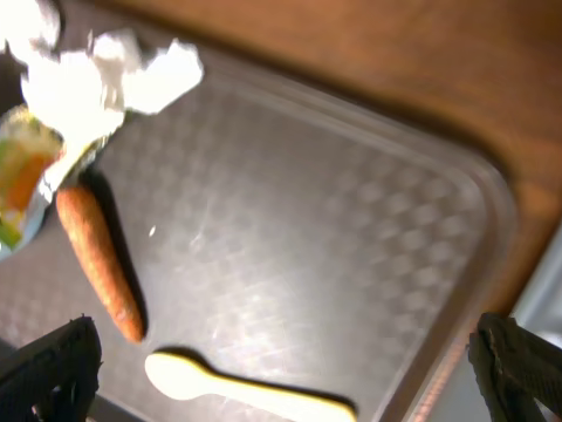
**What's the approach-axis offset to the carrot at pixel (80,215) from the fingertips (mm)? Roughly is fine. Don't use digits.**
One hundred sixty-two millimetres.

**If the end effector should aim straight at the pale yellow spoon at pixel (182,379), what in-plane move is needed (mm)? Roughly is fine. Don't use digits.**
Left: seventy-three millimetres, down: one hundred sixty-three millimetres.

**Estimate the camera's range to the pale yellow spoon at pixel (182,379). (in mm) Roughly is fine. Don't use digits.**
Two hundred eighty-four millimetres.

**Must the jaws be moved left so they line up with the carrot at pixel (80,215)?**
Yes.

